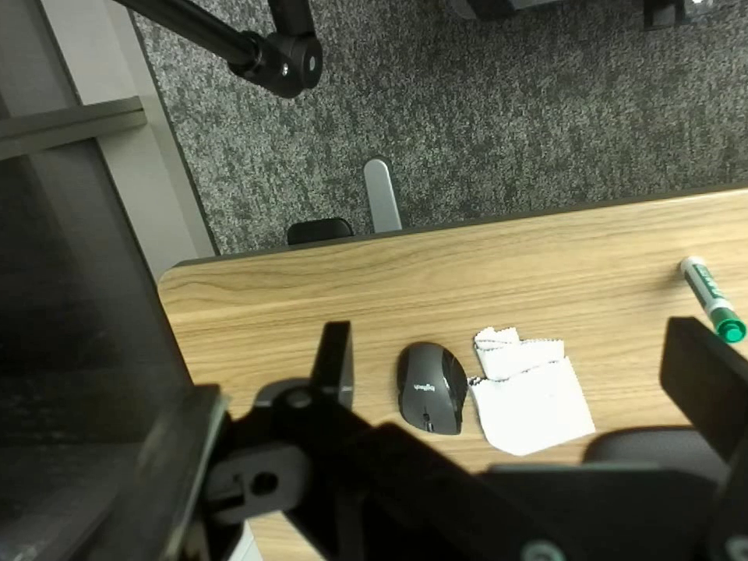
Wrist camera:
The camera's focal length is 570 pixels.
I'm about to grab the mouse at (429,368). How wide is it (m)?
0.069 m
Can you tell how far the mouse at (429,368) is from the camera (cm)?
55.5 cm
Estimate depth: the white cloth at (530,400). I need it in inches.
22.2 in
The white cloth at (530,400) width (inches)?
4.0 in
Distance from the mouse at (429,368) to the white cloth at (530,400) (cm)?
10.5 cm
